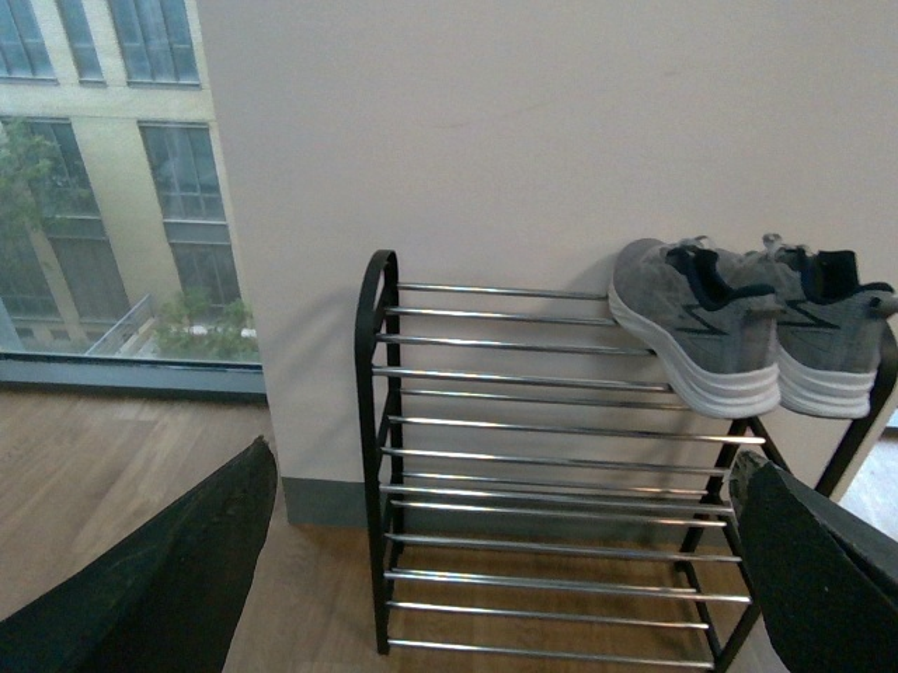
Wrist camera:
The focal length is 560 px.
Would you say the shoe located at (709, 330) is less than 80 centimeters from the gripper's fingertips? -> Yes.
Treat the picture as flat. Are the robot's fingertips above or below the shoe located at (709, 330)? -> Below.
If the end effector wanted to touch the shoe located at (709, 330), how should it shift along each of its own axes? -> Right by 20.3 centimeters, down by 14.7 centimeters and forward by 32.0 centimeters.
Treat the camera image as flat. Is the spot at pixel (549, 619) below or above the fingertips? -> Below.
